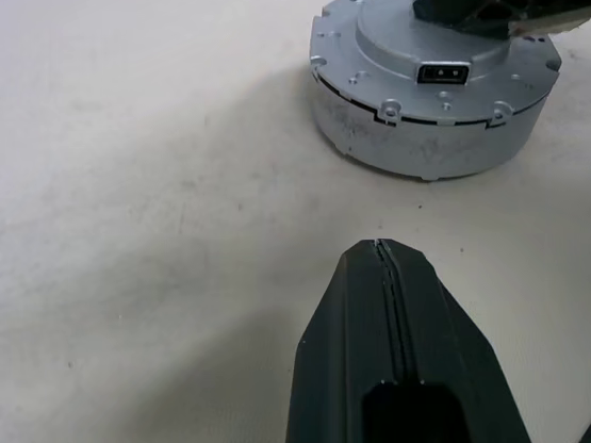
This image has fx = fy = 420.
the round silver-grey assembly near (422, 99) observed depth (mm): 132
the round silver-grey assembly near (422, 99) width (mm): 52
the round silver-grey assembly near (422, 99) max extent (mm): 85
